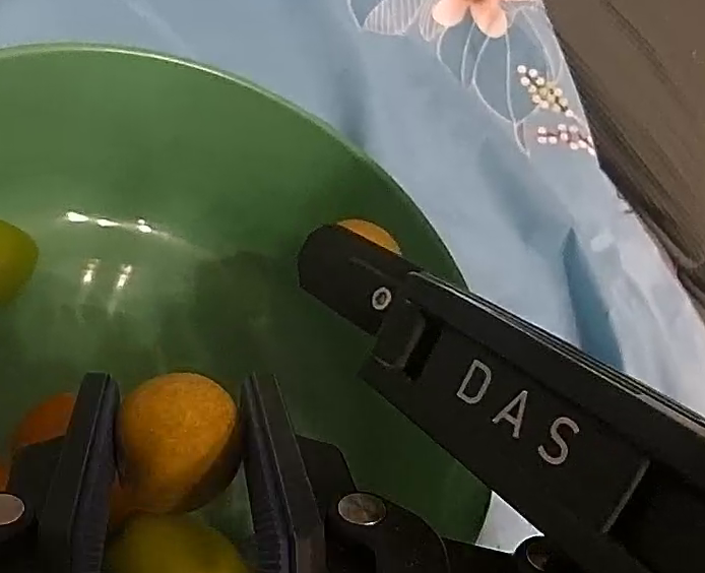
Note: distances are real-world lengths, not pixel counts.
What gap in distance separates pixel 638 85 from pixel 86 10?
53.3 cm

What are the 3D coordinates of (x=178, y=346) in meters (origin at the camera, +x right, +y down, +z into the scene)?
(-0.063, 0.023, 0.223)

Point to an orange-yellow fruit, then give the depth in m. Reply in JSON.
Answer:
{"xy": [176, 432], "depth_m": 0.101}

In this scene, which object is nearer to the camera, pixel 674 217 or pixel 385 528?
pixel 385 528

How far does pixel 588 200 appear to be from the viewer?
0.462 metres

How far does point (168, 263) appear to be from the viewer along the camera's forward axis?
234 millimetres

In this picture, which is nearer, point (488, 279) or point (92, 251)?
point (92, 251)

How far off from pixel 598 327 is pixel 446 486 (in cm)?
23.5

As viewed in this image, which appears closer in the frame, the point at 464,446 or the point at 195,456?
the point at 464,446

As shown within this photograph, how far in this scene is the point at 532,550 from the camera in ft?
0.263

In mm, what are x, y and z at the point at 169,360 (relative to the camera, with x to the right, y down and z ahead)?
(-65, 27, 219)

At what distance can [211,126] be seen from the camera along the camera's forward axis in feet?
0.711

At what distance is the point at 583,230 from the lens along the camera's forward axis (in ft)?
1.315

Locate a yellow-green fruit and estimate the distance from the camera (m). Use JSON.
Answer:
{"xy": [181, 569], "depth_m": 0.150}

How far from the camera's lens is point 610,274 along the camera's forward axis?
0.436 m

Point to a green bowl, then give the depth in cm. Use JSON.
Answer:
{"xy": [84, 63], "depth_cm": 18.3}

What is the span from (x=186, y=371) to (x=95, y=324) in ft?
0.121

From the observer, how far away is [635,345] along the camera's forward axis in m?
0.402

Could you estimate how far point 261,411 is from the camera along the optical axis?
0.106m

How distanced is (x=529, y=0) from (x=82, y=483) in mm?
553
